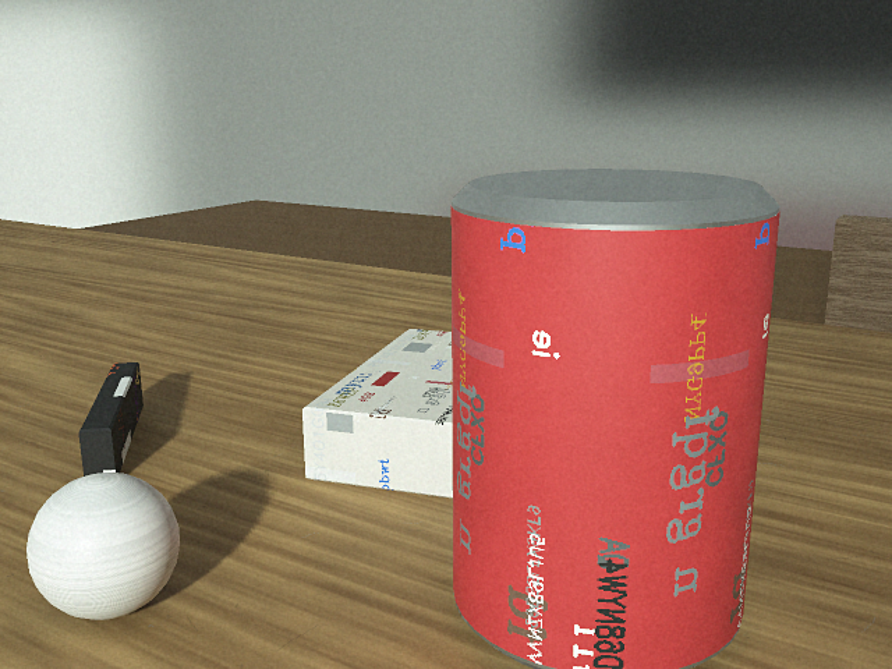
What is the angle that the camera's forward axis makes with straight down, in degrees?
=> about 74 degrees
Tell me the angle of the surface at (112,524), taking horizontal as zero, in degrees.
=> about 50 degrees
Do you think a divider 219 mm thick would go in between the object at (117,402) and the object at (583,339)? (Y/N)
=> N
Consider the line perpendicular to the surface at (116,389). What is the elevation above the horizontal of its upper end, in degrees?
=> about 89 degrees
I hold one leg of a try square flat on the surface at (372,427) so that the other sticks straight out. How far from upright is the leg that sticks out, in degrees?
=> about 90 degrees
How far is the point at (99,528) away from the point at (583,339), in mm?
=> about 125 mm
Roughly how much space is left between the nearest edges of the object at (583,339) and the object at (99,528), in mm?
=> about 71 mm
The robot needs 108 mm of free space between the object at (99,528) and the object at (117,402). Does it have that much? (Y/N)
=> N
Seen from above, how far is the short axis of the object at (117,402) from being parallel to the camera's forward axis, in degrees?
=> about 79 degrees
